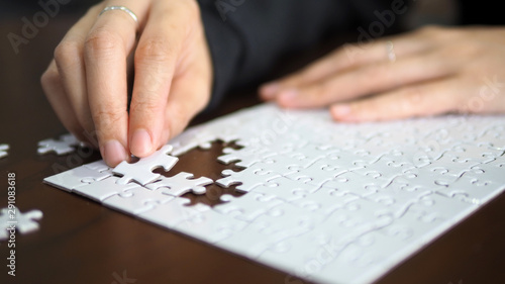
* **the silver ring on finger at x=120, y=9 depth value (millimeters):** 427
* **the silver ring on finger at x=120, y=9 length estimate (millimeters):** 20
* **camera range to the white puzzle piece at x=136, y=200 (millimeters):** 348
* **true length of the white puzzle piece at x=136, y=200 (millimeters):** 33
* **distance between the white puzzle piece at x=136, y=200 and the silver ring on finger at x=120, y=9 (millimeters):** 131
